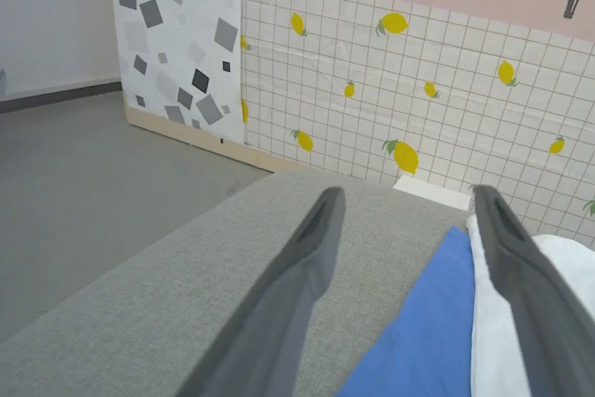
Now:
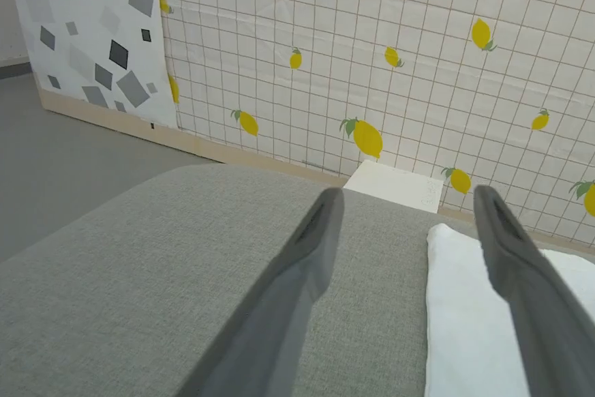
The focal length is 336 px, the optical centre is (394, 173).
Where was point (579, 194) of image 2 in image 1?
[592, 212]
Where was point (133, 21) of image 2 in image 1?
[216, 55]
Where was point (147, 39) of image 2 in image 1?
[227, 69]
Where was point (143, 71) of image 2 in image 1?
[220, 95]
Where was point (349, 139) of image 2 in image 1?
[390, 157]
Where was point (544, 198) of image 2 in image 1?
[561, 214]
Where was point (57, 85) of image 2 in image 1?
[142, 104]
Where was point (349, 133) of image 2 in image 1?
[390, 152]
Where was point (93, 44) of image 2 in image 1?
[179, 72]
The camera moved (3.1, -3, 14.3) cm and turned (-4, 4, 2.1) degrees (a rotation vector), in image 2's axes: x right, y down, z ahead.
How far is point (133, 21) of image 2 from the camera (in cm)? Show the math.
In image 1: (216, 55)
Lens distortion: too large to triangulate
Depth ≈ 89.2 cm
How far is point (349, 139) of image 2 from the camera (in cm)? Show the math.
In image 1: (390, 157)
Lens distortion: small
Corrected for the turn = (390, 157) rotated by (4, -4, -2.1) degrees = (365, 134)
Shift in x = 365 − 349 = 16 px
Pixels from centre = 365 − 394 = -29 px
Depth = (focal length × move right − pixels from centre × move ahead) / shift = (336 × 3.1 − (-29) × 14.3) / 16 = (1041.6 − (-414.7)) / 16 = 1456.3 / 16 = 91.0 cm
